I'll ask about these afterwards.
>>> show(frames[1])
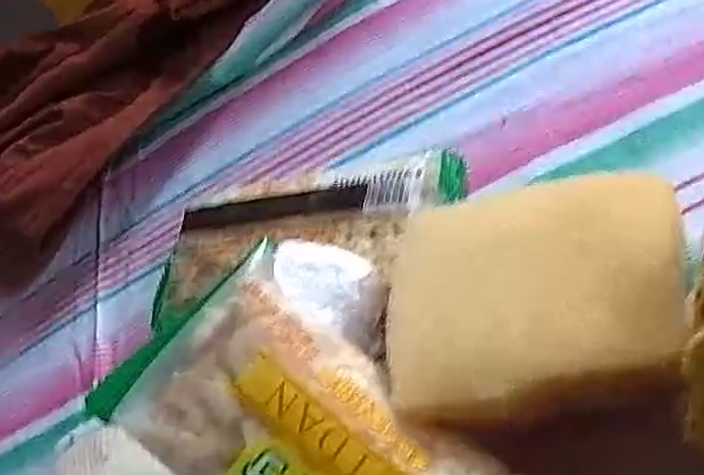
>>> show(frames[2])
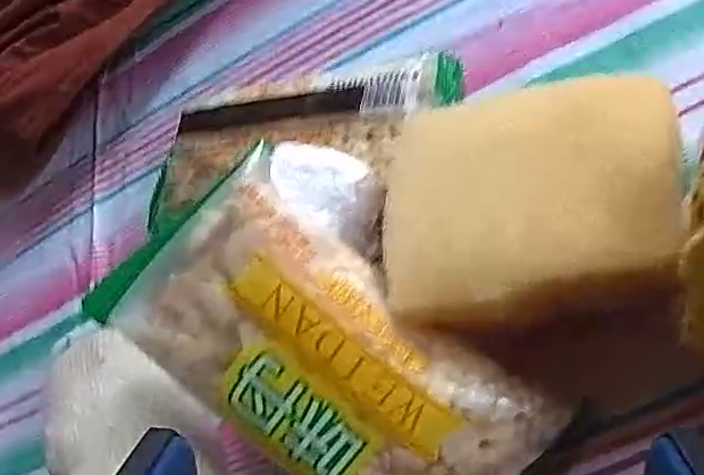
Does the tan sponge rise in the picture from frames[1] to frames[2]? yes
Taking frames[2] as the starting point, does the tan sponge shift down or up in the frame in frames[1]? down
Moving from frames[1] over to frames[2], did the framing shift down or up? down
